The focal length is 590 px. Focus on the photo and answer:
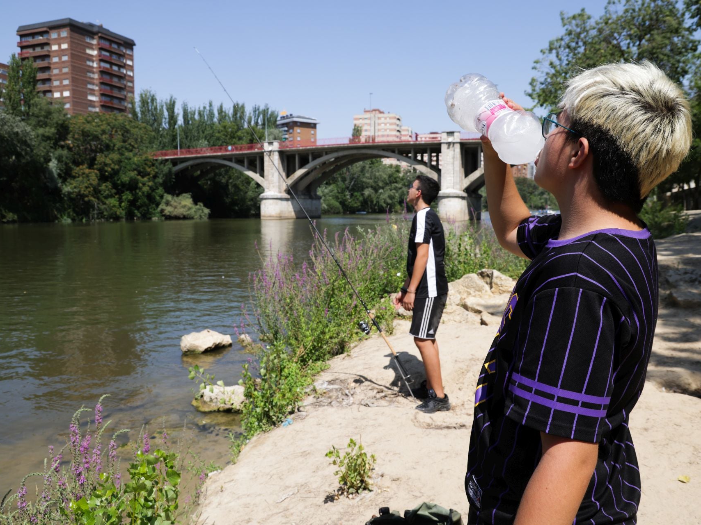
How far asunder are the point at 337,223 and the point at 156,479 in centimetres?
4136

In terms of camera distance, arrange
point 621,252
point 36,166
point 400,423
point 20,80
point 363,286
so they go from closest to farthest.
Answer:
point 621,252, point 400,423, point 363,286, point 36,166, point 20,80

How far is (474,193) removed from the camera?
52.3 m

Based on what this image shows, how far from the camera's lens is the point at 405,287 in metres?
4.69

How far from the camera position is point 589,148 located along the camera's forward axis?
3.66ft

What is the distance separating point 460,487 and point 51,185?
4581 centimetres

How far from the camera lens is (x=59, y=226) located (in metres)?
37.7

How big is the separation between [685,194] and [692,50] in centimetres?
612

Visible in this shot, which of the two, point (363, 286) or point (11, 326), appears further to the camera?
point (11, 326)

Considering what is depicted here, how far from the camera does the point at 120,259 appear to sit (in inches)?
739

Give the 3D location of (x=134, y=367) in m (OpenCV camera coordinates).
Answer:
(-2.65, 1.29, 7.24)

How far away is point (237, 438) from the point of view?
4.96m

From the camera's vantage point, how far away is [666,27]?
78.3 ft

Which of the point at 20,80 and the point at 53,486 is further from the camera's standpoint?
the point at 20,80

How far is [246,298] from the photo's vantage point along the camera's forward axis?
1136 cm

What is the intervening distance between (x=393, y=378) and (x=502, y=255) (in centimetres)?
531

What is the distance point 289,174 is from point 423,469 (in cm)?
5260

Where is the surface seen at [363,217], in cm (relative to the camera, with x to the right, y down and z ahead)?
(132, -452, 5911)

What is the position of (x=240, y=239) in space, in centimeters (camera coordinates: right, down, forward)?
(-517, -106, 2762)

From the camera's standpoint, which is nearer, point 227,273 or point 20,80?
point 227,273

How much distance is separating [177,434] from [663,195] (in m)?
29.2

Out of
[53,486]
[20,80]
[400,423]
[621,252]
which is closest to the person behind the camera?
[621,252]

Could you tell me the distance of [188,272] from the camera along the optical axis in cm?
1560
